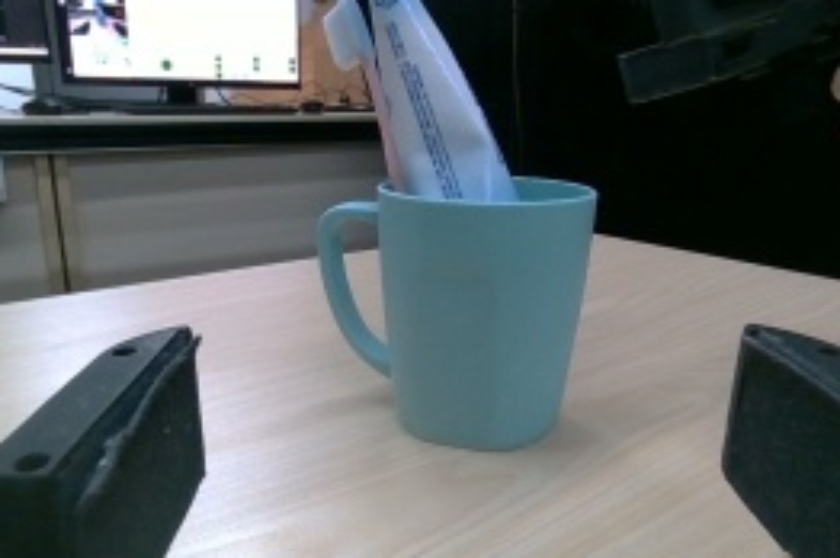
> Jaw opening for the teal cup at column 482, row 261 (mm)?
106mm
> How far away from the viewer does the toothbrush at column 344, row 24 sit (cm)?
27.5cm
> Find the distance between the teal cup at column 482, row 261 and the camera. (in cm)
25.1cm
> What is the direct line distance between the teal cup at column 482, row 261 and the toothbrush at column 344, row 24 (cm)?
11.2cm
